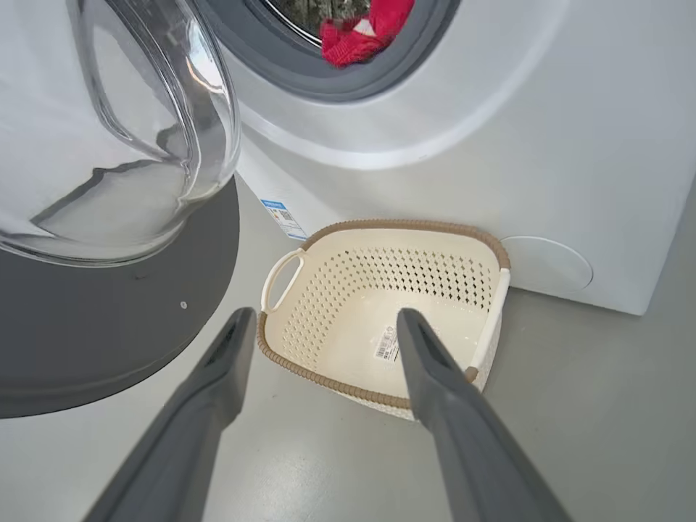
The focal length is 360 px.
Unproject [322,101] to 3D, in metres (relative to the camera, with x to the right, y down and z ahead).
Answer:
(-0.029, -0.182, 0.404)

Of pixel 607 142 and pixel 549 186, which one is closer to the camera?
pixel 607 142

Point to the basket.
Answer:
[387,318]

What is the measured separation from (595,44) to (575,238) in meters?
0.185

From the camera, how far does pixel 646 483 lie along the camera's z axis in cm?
33.0

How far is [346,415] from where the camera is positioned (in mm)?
480

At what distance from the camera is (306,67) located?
0.408 m

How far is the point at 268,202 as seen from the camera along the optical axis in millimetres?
656

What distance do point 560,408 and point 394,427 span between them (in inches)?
7.20

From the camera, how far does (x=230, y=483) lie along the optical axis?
0.480 m

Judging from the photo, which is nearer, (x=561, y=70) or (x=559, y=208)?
(x=561, y=70)

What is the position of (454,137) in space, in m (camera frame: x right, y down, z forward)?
(0.097, -0.114, 0.336)

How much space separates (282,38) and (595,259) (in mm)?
423

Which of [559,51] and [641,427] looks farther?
[641,427]

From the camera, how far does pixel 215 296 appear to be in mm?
372

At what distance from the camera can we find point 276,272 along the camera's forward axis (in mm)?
484

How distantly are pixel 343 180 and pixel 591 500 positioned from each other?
0.422 m

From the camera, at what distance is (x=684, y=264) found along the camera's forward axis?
0.433 meters
